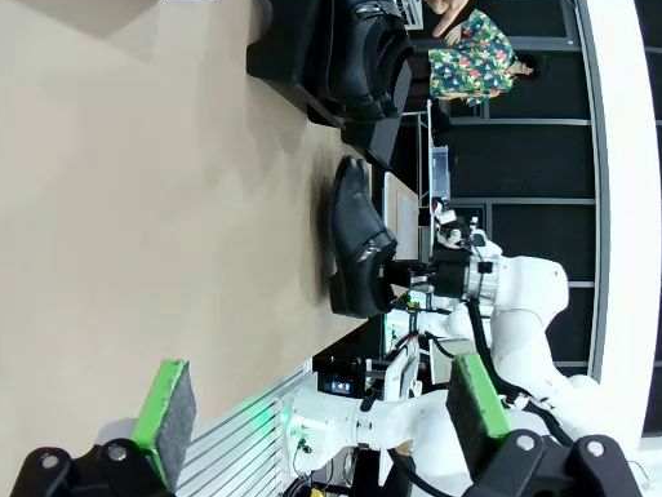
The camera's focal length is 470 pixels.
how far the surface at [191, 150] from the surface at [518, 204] about 4.70 m
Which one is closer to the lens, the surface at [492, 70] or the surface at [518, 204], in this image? the surface at [492, 70]
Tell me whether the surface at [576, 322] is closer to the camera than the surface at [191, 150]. no
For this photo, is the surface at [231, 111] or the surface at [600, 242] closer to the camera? the surface at [231, 111]
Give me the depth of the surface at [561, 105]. about 4.37 m
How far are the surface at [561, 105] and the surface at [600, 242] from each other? about 1.48 m
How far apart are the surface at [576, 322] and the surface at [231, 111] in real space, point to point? about 4.84 m
